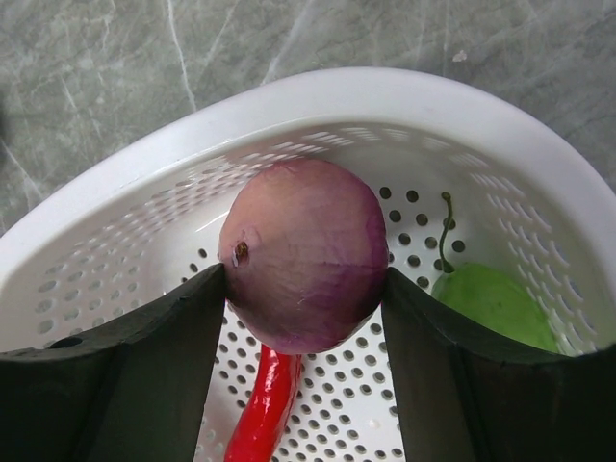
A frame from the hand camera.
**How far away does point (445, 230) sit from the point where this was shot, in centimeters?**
16.4 cm

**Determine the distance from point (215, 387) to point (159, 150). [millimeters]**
189 mm

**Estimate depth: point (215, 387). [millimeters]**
243 mm

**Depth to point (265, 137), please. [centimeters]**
9.7 cm

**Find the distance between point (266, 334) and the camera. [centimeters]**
13.4 cm

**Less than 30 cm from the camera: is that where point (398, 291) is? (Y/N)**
Y

